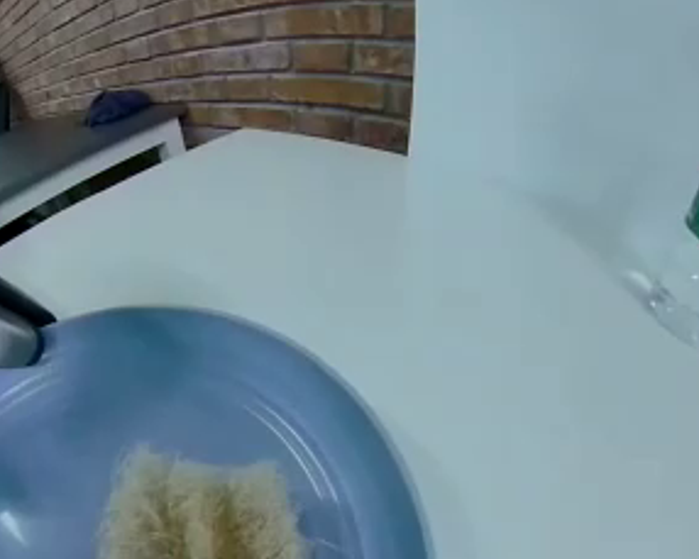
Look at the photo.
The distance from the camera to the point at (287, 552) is 0.096 m.
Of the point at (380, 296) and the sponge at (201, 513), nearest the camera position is the sponge at (201, 513).
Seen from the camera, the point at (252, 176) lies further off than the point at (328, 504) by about 0.281 m.
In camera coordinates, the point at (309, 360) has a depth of 0.151 m.
